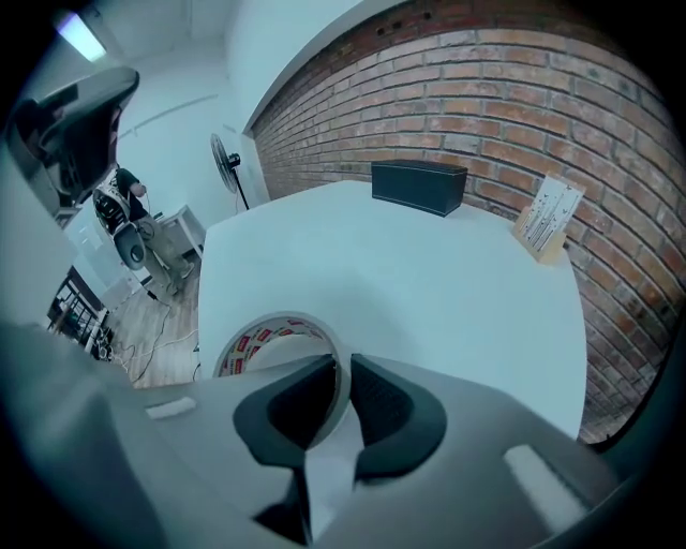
**how far away is the desk at [429, 280] from the camera in this shot
Answer in a sentence.**
Judging by eye, the desk at [429, 280] is 18.5 cm from the camera.

**Is the distance from the camera to pixel [220, 203] smaller than the distance from the camera to the black box at [419, 186]? Answer yes or no.**
no

**I want to know how far pixel [253, 141] is from the camera. Answer in a sentence.**
Pixel [253, 141] has a depth from the camera of 195.7 cm.

